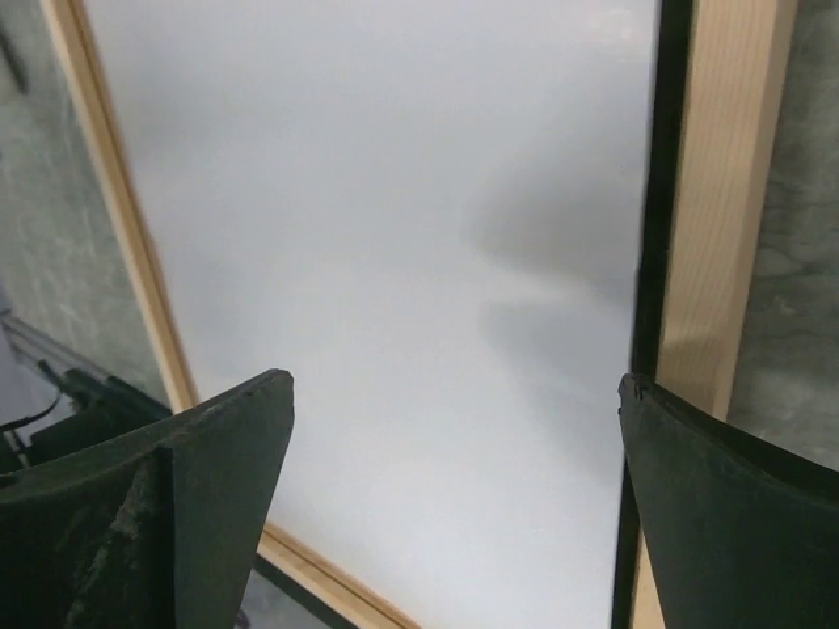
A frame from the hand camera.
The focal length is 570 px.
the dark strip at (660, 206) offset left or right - 56 mm to the right
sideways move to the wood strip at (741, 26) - 58 mm to the right
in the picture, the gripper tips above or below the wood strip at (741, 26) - below
